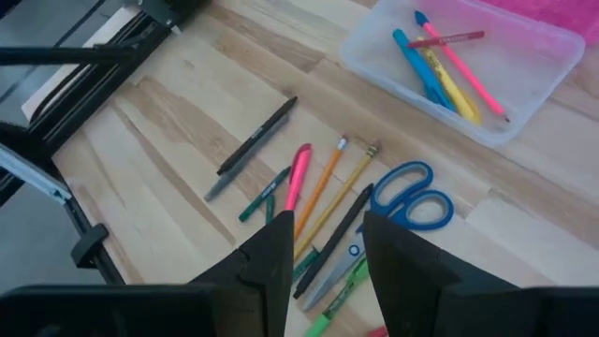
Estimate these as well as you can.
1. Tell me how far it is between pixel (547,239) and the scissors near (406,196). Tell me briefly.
Somewhere around 5.0 in.
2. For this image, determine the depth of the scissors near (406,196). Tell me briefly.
Roughly 12.4 in.
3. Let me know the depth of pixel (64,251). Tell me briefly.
Close to 17.1 in.
